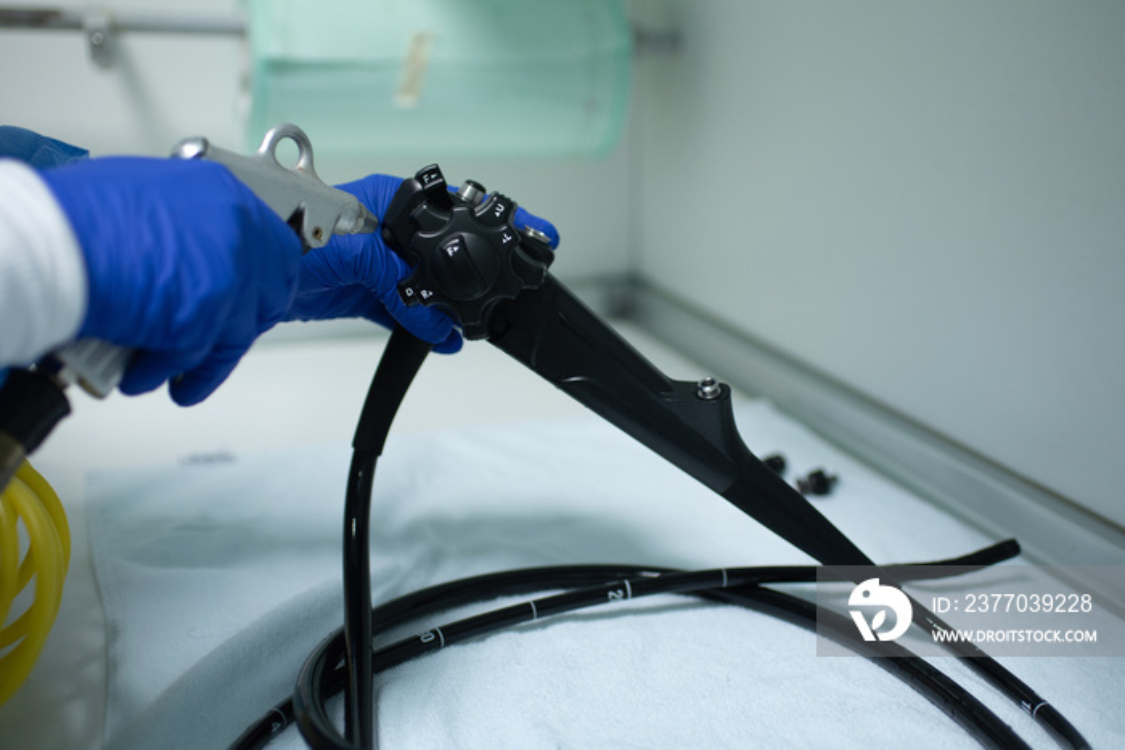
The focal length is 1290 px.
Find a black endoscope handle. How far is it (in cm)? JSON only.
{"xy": [585, 349], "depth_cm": 61.6}
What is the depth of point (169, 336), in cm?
48.4
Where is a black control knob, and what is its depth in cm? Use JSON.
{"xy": [462, 248], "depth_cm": 56.8}
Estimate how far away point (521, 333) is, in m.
0.610
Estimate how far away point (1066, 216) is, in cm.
68.4
